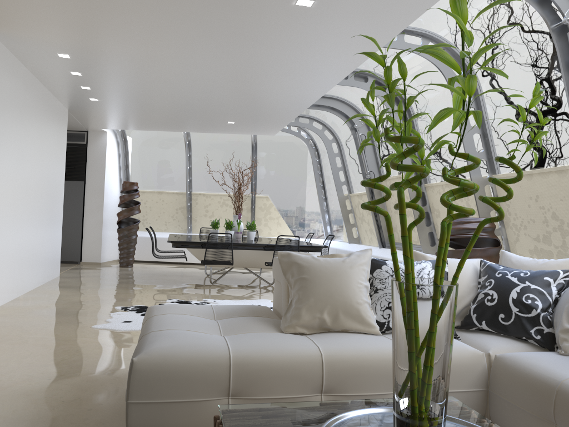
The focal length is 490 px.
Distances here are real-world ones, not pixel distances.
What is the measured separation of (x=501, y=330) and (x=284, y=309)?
1.32 meters

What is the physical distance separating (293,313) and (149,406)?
960mm

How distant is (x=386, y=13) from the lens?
13.7 ft

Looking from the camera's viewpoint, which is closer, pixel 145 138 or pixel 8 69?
pixel 8 69

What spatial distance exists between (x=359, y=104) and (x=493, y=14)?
141 inches

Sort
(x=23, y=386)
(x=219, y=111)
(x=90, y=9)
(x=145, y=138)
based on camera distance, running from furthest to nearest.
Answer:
(x=145, y=138)
(x=219, y=111)
(x=90, y=9)
(x=23, y=386)

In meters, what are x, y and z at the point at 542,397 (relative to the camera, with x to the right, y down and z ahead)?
(1.17, 0.84, 2.25)

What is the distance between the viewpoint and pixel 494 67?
5.14m

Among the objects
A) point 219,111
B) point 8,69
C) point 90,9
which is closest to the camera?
point 90,9

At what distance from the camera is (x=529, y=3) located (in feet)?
12.9

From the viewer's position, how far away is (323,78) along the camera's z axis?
6.10 m

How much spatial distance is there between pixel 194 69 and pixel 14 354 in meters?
3.71

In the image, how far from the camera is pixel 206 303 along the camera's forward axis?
6.35m

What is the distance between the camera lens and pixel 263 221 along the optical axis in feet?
39.2

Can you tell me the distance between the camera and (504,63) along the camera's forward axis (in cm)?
500

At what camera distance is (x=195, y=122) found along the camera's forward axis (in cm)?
925

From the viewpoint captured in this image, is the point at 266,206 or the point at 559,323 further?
the point at 266,206

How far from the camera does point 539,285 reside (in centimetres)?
289

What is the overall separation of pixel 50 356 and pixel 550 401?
3.39 meters

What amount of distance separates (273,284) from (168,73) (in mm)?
4125

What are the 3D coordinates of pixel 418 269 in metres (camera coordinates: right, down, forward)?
(0.83, 0.35, 3.05)

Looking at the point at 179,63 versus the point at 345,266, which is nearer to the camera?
the point at 345,266

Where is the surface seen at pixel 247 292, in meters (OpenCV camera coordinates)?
(-0.57, 1.22, 7.62)
